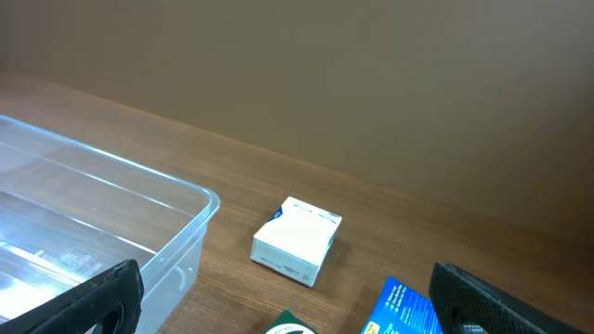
Roughly how far is the surface at (299, 61) from the surface at (382, 260) in the actual scene?
A. 0.130 m
B. 0.373 m
C. 0.263 m
D. 0.185 m
B.
Please report the distance between the lens and the surface at (300, 65).
A. 0.285 m
B. 0.561 m
C. 0.144 m
D. 0.073 m
B.
Distance of the surface at (249, 301) from the lens?
A. 0.094 m
B. 0.300 m
C. 0.168 m
B.
From the camera, how far is the surface at (537, 128)?
A. 1.104 m
B. 0.515 m
C. 2.367 m
B.
Checking: how far is the surface at (326, 130) from my camera right now?
A. 1.161 m
B. 0.602 m
C. 0.313 m
D. 0.162 m
B.
Estimate, in the real 3D scene, the distance from the surface at (523, 68) to the surface at (326, 130).
A. 0.194 m
B. 0.342 m
C. 0.062 m
D. 0.109 m
B.
Which has the larger depth value, the surface at (299, 61) or the surface at (382, 260)?
A. the surface at (299, 61)
B. the surface at (382, 260)
A.
Straight-line distance, the surface at (537, 128) to the surface at (300, 65)?
A. 0.430 m
B. 0.296 m
A.
